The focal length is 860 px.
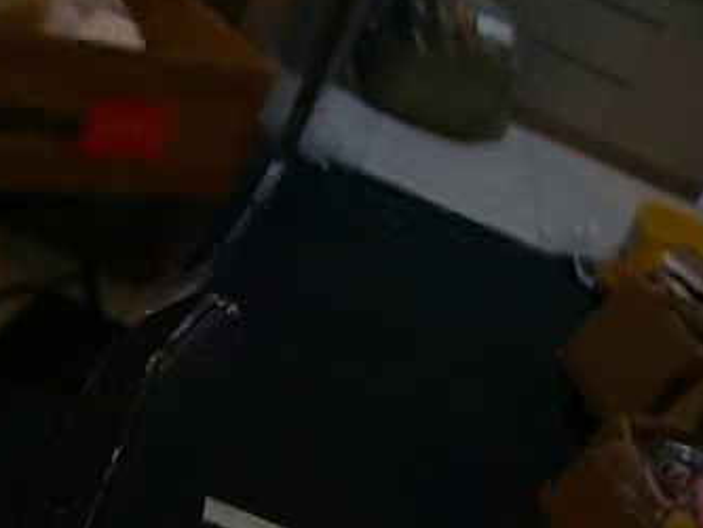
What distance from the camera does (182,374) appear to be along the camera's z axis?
0.090m

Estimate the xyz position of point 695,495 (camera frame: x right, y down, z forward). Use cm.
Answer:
(36.4, 24.4, 89.7)

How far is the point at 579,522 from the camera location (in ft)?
3.383

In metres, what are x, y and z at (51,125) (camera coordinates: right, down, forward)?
(-0.279, -0.131, 0.828)

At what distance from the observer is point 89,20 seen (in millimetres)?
900

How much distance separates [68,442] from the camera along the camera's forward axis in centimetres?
8.1

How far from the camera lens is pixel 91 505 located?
2.96 inches

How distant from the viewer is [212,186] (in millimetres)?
977

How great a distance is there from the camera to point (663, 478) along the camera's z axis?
934 millimetres

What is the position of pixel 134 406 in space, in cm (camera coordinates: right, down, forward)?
(-2.0, 1.3, 8.2)

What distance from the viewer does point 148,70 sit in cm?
83.8

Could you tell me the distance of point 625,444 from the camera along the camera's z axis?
0.993 metres
